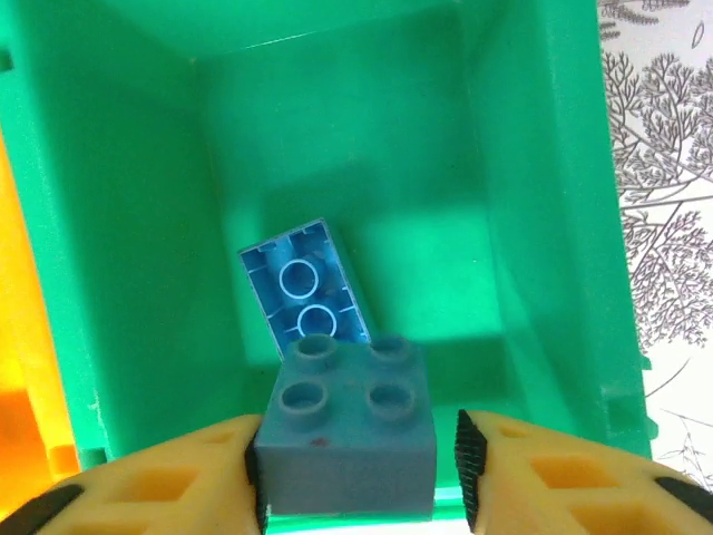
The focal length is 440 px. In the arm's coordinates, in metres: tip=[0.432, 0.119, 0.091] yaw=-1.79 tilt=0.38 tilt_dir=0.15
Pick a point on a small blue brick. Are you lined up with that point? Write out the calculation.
Small blue brick: at (345, 443)
Spot straight below the gripper: (365, 432)
Offset right in the image ≈ -0.001 m
Offset up in the image ≈ 0.005 m (measured parallel to the ground, though from here the point appears below the landing spot)
Image right, in the arm's axes = (cos(yaw), sin(yaw)) = (cos(-1.79), sin(-1.79)) = (-0.217, -0.976)
Image up, in the arm's axes = (-sin(yaw), cos(yaw)) = (0.976, -0.217)
Move = offset right * image right + offset up * image up = -0.001 * (-0.217, -0.976) + 0.005 * (0.976, -0.217) = (0.005, 0.000) m
Target = tip + move = (0.432, 0.119) + (0.005, 0.000) = (0.437, 0.119) m
Distance to move = sqrt(0.005^2 + 0.000^2) = 0.005 m
Lined up (within 0.02 m)? 0.005 < 0.02, so yes
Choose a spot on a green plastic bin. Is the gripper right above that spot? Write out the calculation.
Green plastic bin: at (179, 130)
Spot straight below the gripper: (365, 432)
Offset right in the image ≈ -0.069 m
Offset up in the image ≈ 0.079 m
Image right, in the arm's axes = (cos(yaw), sin(yaw)) = (cos(-1.79), sin(-1.79)) = (-0.217, -0.976)
Image up, in the arm's axes = (-sin(yaw), cos(yaw)) = (0.976, -0.217)
Move = offset right * image right + offset up * image up = -0.069 * (-0.217, -0.976) + 0.079 * (0.976, -0.217) = (0.092, 0.050) m
Target = tip + move = (0.432, 0.119) + (0.092, 0.050) = (0.524, 0.169) m
Distance to move = sqrt(0.092^2 + 0.050^2) = 0.105 m
Lined up (within 0.02 m)? 0.105 >= 0.02, so no
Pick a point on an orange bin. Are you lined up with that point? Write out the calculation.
Orange bin: at (33, 470)
Spot straight below the gripper: (365, 432)
Offset right in the image ≈ -0.157 m
Offset up in the image ≈ -0.060 m
Image right, in the arm's axes = (cos(yaw), sin(yaw)) = (cos(-1.79), sin(-1.79)) = (-0.217, -0.976)
Image up, in the arm's axes = (-sin(yaw), cos(yaw)) = (0.976, -0.217)
Move = offset right * image right + offset up * image up = -0.157 * (-0.217, -0.976) + (-0.060) * (0.976, -0.217) = (-0.024, 0.166) m
Target = tip + move = (0.432, 0.119) + (-0.024, 0.166) = (0.408, 0.285) m
Distance to move = sqrt((-0.024)^2 + 0.166^2) = 0.168 m
Lined up (within 0.02 m)? 0.168 >= 0.02, so no
